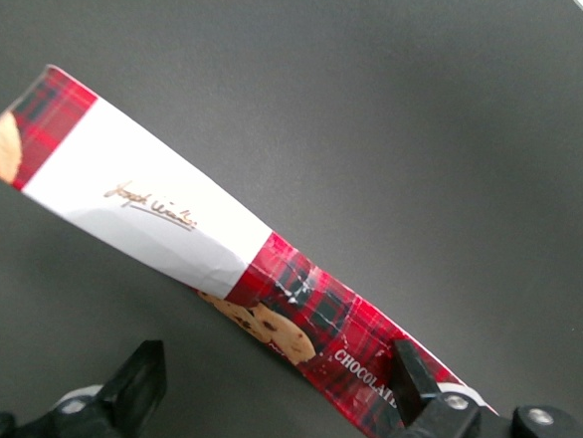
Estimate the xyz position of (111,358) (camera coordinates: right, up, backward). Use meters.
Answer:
(-0.078, -0.061, -0.170)

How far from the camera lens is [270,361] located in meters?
0.182

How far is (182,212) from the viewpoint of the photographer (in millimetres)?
122

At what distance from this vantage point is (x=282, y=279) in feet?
0.435

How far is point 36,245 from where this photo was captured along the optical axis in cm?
16.9

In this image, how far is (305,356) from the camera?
5.63 inches

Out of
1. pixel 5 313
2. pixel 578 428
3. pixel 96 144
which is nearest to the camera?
pixel 578 428

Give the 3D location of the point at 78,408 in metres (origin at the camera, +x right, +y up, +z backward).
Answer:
(-0.057, -0.050, -0.104)

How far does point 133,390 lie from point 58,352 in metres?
0.064

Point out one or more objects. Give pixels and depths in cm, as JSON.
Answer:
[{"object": "red cookie box", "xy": [160, 202], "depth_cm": 12.1}]

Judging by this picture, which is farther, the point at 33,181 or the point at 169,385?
the point at 169,385

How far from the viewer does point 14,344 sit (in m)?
0.163

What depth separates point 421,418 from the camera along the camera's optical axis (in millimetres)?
94

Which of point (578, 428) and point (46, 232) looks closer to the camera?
point (578, 428)

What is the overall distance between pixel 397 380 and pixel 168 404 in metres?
0.104

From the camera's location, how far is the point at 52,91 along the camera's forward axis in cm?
11.8

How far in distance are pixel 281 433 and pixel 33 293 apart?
0.414 ft

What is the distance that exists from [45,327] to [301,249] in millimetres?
115
